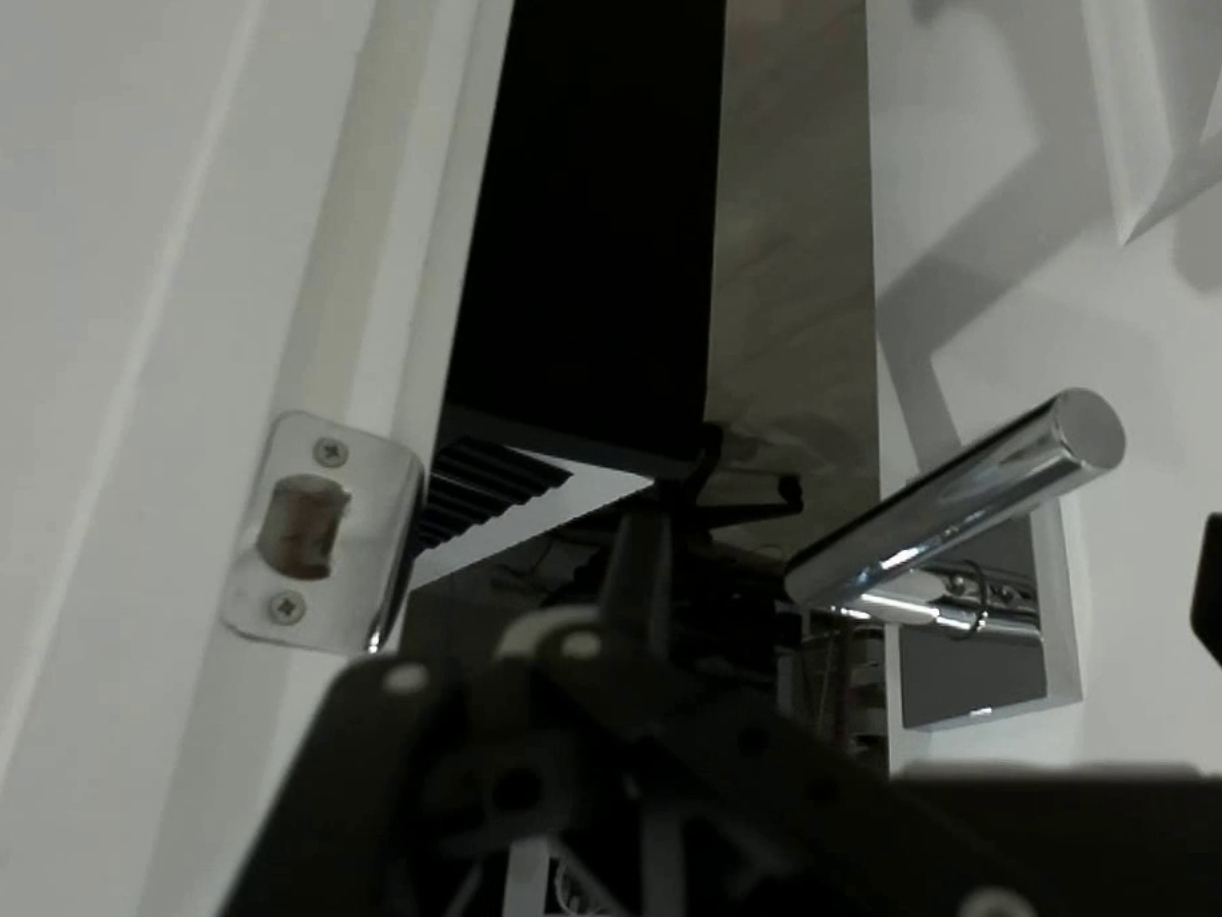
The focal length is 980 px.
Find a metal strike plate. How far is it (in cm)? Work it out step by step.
Pixel: (315, 571)
Opposite edges: (298, 646), (357, 431)
Span in pixels = √((357 − 298)² + (646 − 431)²) = 223 px
Real span ≈ 5.8 cm
Distance = focal length × real span / span in pixels = 980 × 5.8 / 223 = 25.5 cm
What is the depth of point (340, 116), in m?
0.277
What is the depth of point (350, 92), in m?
0.282
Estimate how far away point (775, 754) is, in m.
0.089
